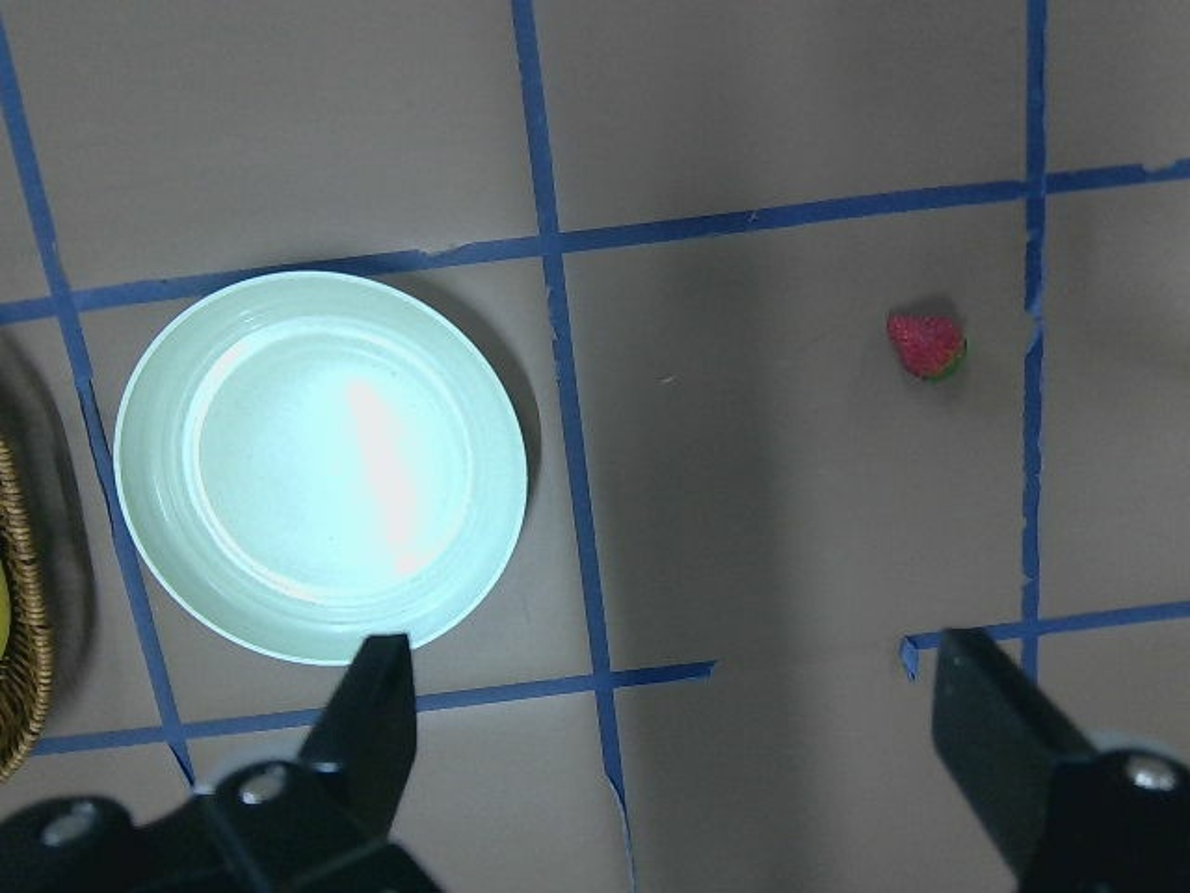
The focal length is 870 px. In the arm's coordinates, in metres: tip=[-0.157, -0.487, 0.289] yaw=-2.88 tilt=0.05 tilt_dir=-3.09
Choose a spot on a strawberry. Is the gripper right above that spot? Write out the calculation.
Strawberry: pixel (932, 345)
Going straight down, the gripper lands at: (615, 396)
Error right in the picture ~ 0.151 m
Error up in the picture ~ 0.026 m
Picture right, in the arm's axes = (cos(yaw), sin(yaw)) = (cos(-2.88), sin(-2.88)) = (-0.966, -0.259)
Picture up, in the arm's axes = (-sin(yaw), cos(yaw)) = (0.259, -0.966)
Move = error right * picture right + error up * picture up = 0.151 * (-0.966, -0.259) + 0.026 * (0.259, -0.966) = (-0.139, -0.064) m
New position = tip + move = (-0.157, -0.487) + (-0.139, -0.064) = (-0.296, -0.551) m
Length of the move = sqrt((-0.139)**2 + (-0.064)**2) = 0.153 m
Lined up (within 0.02 m)? 0.153 >= 0.02, so no
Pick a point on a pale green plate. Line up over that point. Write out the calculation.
Pale green plate: pixel (320, 447)
Going straight down, the gripper lands at: (615, 396)
Error right in the picture ~ -0.149 m
Error up in the picture ~ -0.021 m
Picture right, in the arm's axes = (cos(yaw), sin(yaw)) = (cos(-2.88), sin(-2.88)) = (-0.966, -0.259)
Picture up, in the arm's axes = (-sin(yaw), cos(yaw)) = (0.259, -0.966)
Move = error right * picture right + error up * picture up = -0.149 * (-0.966, -0.259) + (-0.021) * (0.259, -0.966) = (0.138, 0.059) m
New position = tip + move = (-0.157, -0.487) + (0.138, 0.059) = (-0.019, -0.428) m
Length of the move = sqrt(0.138**2 + 0.059**2) = 0.150 m
Lined up to begin with (within 0.02 m)? 0.150 >= 0.02, so no
